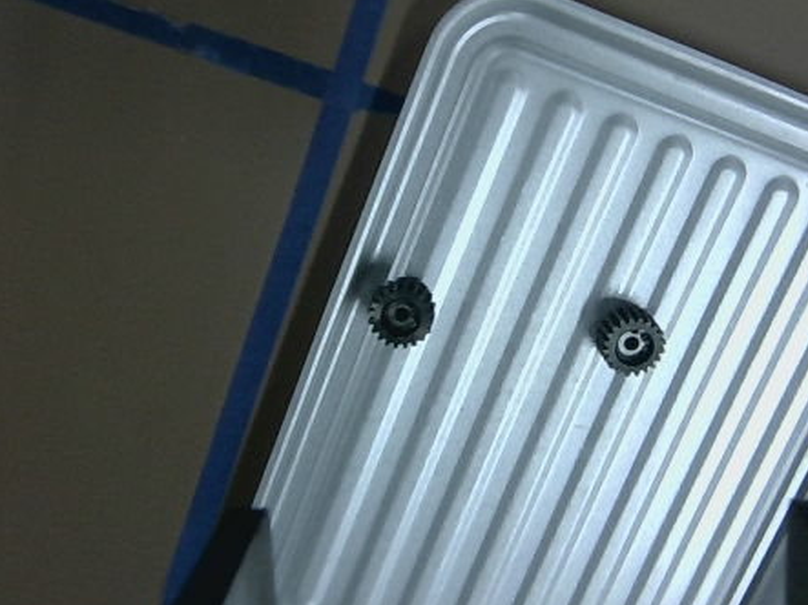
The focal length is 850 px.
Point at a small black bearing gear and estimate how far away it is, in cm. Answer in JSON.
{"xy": [398, 308], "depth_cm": 25.6}
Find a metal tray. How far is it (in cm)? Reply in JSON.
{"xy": [476, 491], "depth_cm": 27.6}
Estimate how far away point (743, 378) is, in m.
0.273
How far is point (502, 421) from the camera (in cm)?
27.1
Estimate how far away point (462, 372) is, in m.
0.266
